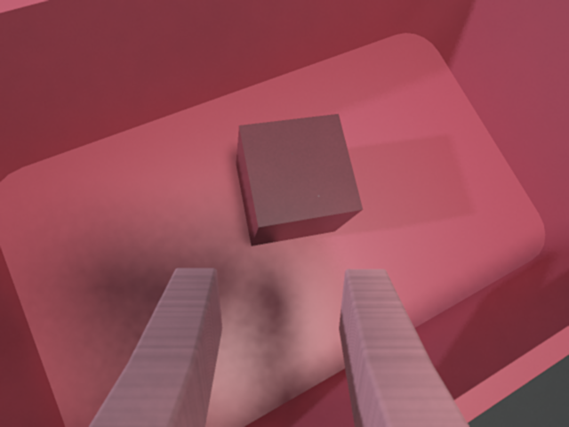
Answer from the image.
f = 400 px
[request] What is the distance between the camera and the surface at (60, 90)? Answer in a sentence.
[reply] The depth of the surface at (60, 90) is 133 millimeters.
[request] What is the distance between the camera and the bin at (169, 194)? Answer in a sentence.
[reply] The depth of the bin at (169, 194) is 170 millimeters.
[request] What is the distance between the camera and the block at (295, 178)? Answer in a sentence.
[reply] The depth of the block at (295, 178) is 140 millimeters.
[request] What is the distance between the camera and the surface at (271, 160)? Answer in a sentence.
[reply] The depth of the surface at (271, 160) is 140 millimeters.
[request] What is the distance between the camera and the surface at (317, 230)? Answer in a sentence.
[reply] The depth of the surface at (317, 230) is 165 millimeters.
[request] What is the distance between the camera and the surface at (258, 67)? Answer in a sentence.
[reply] The depth of the surface at (258, 67) is 176 millimeters.
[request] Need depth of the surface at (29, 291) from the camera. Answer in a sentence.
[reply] The camera is separated from the surface at (29, 291) by 153 millimeters.
